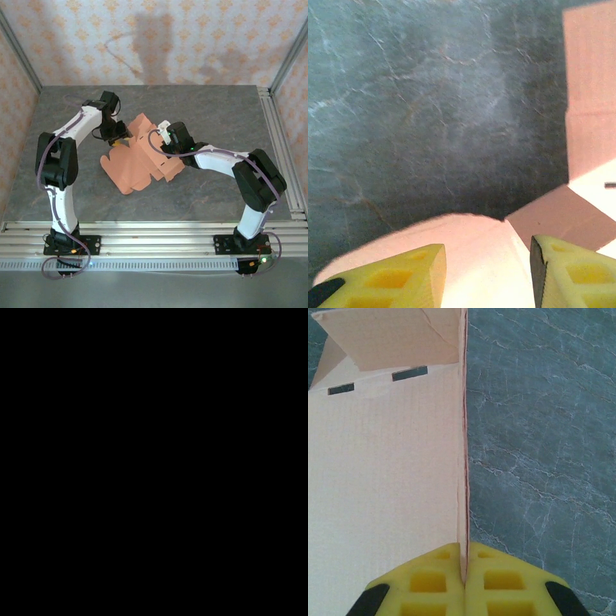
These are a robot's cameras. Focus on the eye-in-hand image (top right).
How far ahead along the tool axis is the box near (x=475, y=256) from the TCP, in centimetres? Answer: 6.9
